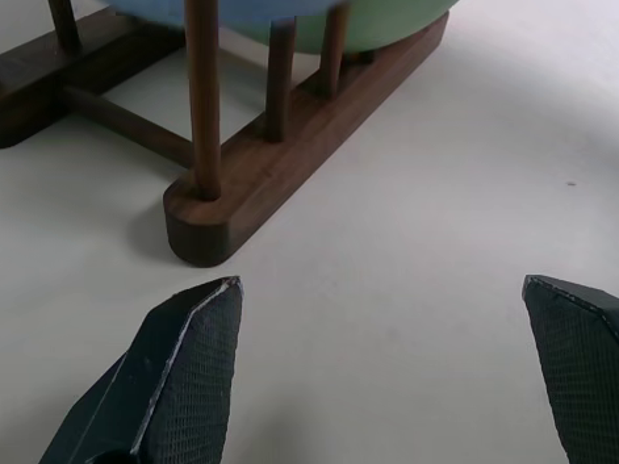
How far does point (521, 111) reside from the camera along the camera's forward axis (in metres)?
0.259

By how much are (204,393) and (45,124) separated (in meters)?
0.165

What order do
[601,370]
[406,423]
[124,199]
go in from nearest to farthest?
[601,370] → [406,423] → [124,199]

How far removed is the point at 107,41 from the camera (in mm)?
220

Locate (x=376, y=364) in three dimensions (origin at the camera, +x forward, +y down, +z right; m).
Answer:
(0.150, 0.039, 0.020)

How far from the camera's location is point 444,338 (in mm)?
159

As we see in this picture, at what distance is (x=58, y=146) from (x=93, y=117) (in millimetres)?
17

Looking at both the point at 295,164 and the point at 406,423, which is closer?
the point at 406,423

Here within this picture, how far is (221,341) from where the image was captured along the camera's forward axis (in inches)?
3.62

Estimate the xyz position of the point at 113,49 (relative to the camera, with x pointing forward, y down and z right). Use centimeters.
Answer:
(22.3, -7.7, -8.2)

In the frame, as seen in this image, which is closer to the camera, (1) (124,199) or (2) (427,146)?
(1) (124,199)

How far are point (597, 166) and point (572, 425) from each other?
188 millimetres

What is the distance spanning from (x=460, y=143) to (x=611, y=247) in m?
0.078

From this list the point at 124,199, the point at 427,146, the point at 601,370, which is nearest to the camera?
the point at 601,370

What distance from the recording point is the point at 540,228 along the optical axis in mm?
201

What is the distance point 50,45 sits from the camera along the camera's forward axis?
0.696 ft

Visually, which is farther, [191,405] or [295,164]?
[295,164]

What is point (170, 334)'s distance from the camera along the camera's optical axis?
0.073m

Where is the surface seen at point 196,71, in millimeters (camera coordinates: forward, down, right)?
(133, -40, -28)

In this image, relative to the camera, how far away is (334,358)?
0.150 metres

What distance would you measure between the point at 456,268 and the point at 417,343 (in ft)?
0.122

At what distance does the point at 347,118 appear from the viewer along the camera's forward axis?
0.218 m
